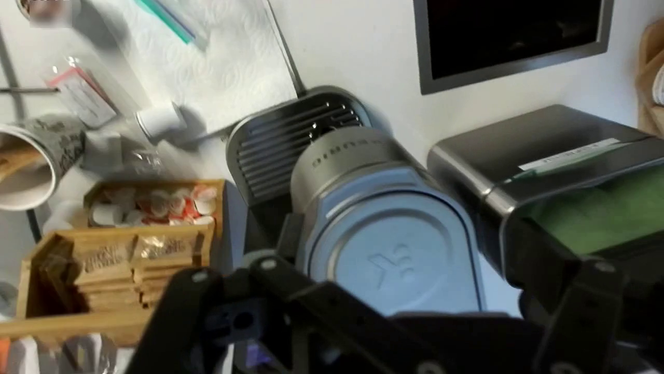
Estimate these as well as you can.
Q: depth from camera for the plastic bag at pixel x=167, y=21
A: 445 mm
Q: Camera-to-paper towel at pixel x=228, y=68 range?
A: 488 mm
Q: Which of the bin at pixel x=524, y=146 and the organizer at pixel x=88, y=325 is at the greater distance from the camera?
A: The bin
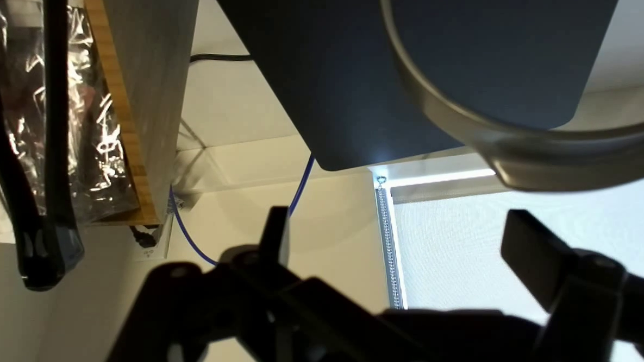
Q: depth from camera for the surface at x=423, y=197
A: 839 mm
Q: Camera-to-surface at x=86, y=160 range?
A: 218 mm
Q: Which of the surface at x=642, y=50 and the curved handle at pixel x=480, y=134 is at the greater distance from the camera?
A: The surface at x=642, y=50
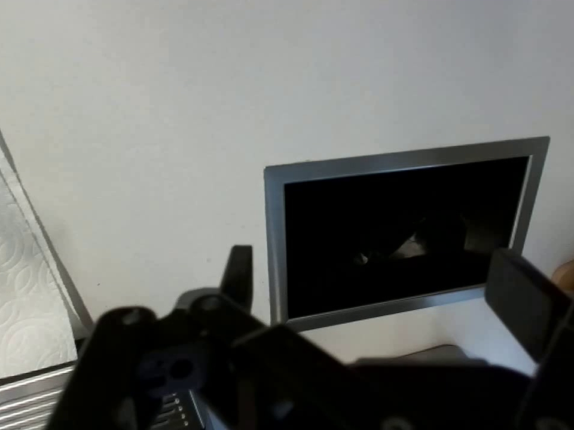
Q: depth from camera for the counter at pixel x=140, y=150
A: 347 mm
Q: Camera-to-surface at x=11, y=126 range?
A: 317 mm
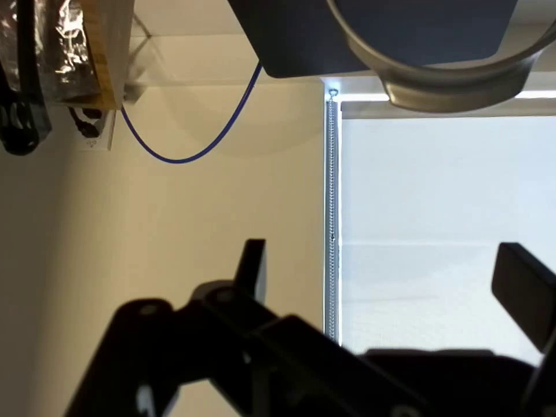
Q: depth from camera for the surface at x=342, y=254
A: 828 mm
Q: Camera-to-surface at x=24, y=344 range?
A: 783 mm
